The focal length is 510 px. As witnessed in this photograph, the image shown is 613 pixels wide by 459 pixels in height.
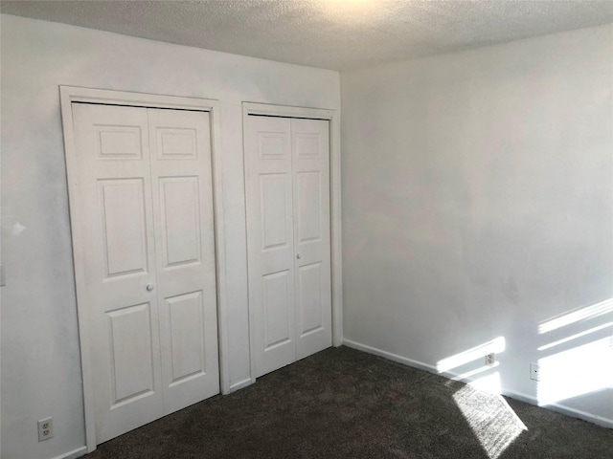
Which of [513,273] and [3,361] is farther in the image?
[513,273]

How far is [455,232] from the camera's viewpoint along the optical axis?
3562 millimetres

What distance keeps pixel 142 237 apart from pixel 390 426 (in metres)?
1.86

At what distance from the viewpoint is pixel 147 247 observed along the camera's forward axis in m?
3.08

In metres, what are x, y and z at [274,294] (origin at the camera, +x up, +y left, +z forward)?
(-0.48, 0.24, 3.86)

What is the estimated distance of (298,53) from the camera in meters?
3.38

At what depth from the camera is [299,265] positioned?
4.02 metres

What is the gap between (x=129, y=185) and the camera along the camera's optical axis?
2.97 m

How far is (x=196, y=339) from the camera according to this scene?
339 cm

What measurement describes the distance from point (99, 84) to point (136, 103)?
226mm

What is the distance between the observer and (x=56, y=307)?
2.70 meters

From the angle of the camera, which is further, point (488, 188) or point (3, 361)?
point (488, 188)

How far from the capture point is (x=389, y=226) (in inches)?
155

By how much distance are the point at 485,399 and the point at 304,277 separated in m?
1.56

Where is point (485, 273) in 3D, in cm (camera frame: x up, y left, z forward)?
(-30, -119, 344)

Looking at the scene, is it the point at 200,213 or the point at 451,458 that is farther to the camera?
the point at 200,213

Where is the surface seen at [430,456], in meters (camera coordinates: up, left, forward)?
(-1.22, -0.67, 2.76)

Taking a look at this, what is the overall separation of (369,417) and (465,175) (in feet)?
5.58

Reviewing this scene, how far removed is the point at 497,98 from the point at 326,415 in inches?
89.7

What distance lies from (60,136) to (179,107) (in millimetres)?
736

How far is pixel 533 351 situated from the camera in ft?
10.7
